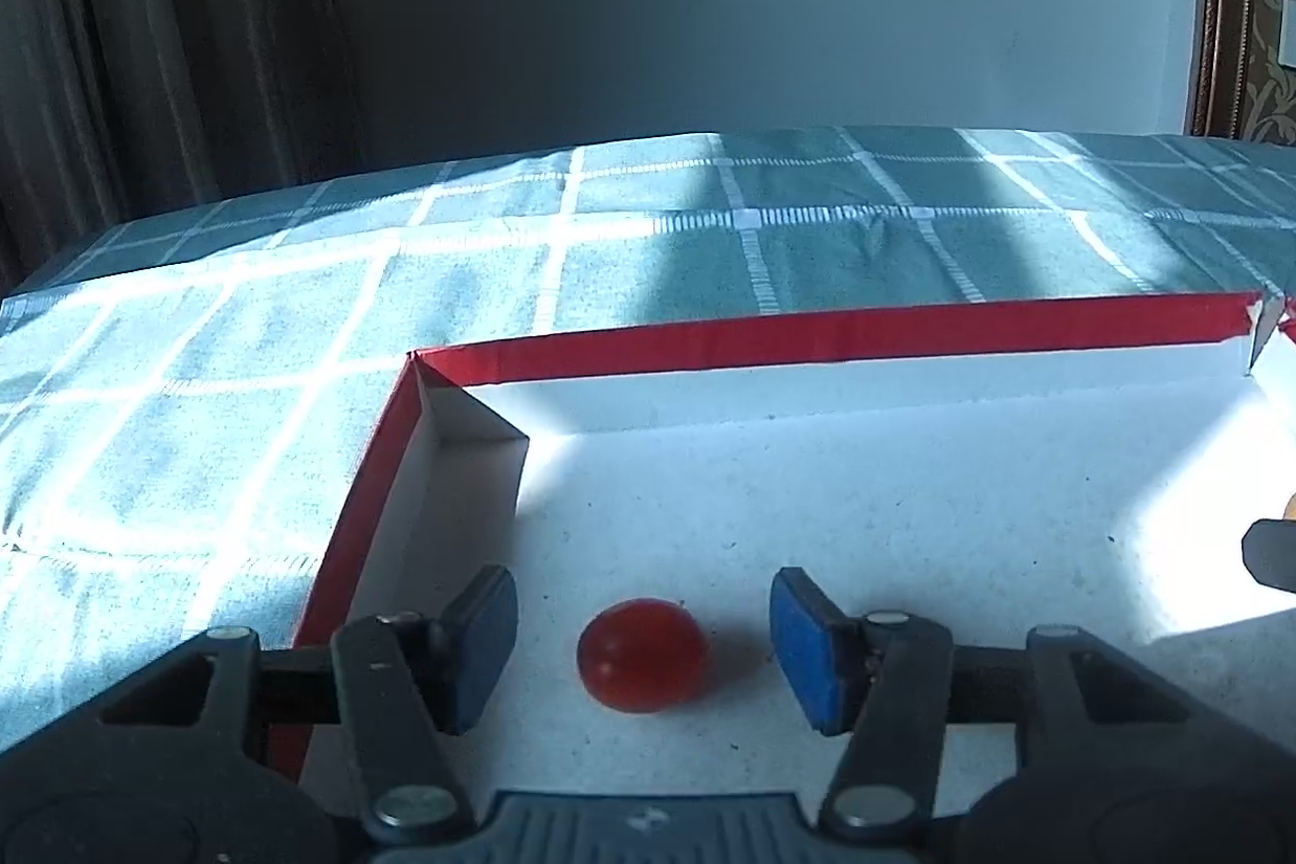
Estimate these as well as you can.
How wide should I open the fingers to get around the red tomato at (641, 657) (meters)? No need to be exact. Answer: It's about 0.03 meters across.
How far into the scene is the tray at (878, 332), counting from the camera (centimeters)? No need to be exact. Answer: It's about 24 centimeters away.
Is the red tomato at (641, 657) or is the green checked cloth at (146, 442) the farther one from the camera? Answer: The green checked cloth is more distant.
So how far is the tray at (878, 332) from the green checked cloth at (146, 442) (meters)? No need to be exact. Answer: Around 0.27 meters, point to point.
